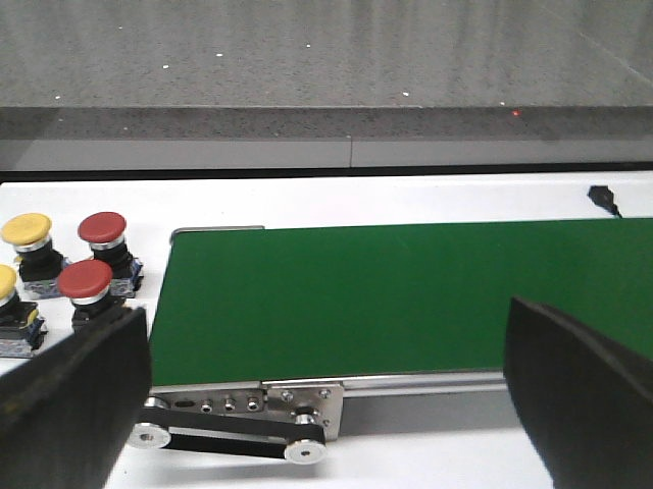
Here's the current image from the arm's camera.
Determine whether the red button at (103, 226) is narrower than 2.9 inches. (Y/N)
=> Y
What depth would a depth sensor at the camera report for the yellow round-capped button at (28, 228)?
=> I'd say 16.3 inches.
From this vantage point, how far off is the red button at (103, 226)?
=> The camera is 16.5 inches from the red button at (103, 226).
